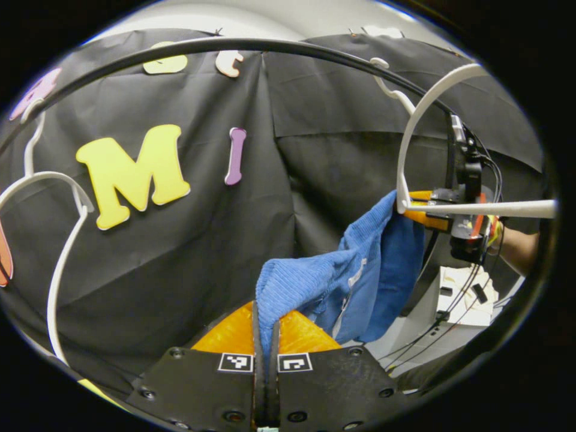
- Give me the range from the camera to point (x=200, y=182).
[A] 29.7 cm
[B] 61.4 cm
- B
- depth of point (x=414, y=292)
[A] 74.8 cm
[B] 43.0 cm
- A
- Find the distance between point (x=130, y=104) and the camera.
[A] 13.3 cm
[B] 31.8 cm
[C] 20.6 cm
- B
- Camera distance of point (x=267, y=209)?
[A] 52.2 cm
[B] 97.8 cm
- B
